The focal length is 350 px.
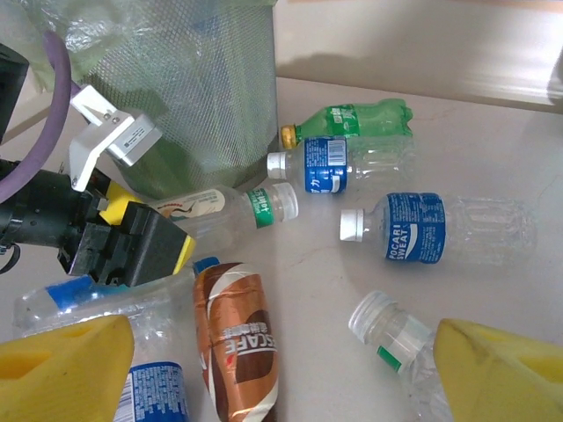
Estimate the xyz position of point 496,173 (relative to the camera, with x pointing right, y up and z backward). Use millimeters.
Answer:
(254, 44, -401)

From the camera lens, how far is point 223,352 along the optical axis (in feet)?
0.770

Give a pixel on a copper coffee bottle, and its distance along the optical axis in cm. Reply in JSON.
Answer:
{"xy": [237, 343], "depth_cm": 23.9}

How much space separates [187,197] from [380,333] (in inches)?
8.38

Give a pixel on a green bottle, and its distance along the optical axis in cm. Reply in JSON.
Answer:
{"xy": [352, 119], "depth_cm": 40.9}

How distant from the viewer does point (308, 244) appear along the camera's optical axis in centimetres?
36.0

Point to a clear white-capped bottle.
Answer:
(391, 330)

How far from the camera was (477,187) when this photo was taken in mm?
390

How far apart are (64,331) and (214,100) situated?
0.886 feet

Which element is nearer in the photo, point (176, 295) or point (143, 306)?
point (143, 306)

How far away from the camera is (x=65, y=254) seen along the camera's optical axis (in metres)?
0.248

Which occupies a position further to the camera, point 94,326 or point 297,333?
point 297,333

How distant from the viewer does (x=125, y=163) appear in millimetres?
274

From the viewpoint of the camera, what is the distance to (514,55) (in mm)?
470

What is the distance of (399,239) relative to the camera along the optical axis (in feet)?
0.971

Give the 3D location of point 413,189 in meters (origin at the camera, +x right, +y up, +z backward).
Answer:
(0.155, 0.025, -0.399)

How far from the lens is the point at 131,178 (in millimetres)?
390

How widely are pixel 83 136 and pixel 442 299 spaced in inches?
12.61

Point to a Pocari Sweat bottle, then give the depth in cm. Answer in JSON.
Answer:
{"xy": [431, 227], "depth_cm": 29.0}

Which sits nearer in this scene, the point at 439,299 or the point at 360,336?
the point at 360,336

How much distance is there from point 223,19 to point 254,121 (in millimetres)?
115

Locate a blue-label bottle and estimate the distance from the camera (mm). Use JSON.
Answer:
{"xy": [339, 164], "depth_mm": 363}
